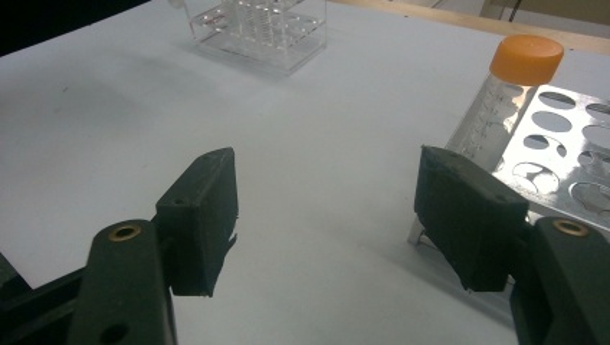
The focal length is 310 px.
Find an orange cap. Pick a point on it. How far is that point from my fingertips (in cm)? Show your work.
Where the fingertips would meet: at (329, 190), depth ≈ 11.2 cm
Orange cap: at (528, 56), depth ≈ 10.9 cm
Ahead = object depth - fingertip depth = 10.9 - 11.2 = -0.3 cm
Right of the fingertips ≈ 7.0 cm
Down from the fingertips ≈ -4.7 cm
Straight-line distance = √(ahead² + right² + down²) = √((-0.3)² + 7.0² + (-4.7)²) = 8.4 cm
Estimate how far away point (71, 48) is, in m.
0.421
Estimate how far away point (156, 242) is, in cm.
6.4
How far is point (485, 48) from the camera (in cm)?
37.1
